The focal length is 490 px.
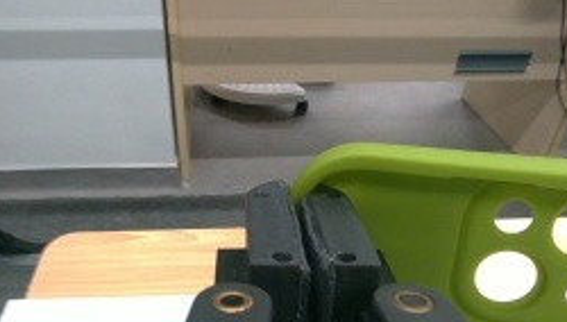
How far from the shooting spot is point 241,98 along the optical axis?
186.8 cm

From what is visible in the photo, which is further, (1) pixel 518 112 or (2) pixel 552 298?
(1) pixel 518 112

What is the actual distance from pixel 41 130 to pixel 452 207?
1.456 metres

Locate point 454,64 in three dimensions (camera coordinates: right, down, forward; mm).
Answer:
(486, -273, 1470)

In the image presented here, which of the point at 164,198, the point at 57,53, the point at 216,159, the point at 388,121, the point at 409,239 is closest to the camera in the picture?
the point at 409,239

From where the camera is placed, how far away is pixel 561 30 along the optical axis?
144.2 centimetres

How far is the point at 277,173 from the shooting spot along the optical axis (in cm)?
162.6

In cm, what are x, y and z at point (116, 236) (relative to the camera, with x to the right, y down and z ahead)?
(-14.8, 6.7, 42.3)

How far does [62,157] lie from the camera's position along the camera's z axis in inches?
56.18

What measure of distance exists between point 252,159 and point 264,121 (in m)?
0.276

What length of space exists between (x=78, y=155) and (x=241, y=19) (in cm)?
62.5

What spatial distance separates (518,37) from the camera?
143.9 cm

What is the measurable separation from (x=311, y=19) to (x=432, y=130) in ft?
2.606

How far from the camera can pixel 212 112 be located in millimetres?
1948

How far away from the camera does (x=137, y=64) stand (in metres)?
1.298

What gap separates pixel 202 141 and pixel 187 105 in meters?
0.285

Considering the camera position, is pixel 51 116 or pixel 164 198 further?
pixel 164 198

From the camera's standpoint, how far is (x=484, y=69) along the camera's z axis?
1.487m

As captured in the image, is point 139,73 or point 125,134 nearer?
point 139,73

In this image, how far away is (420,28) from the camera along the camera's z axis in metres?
1.392

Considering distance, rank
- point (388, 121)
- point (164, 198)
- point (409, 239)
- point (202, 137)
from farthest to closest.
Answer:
point (388, 121) > point (202, 137) > point (164, 198) > point (409, 239)

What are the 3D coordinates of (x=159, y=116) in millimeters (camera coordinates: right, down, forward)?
(-355, -126, 1396)

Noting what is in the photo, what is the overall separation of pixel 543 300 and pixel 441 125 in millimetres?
1898
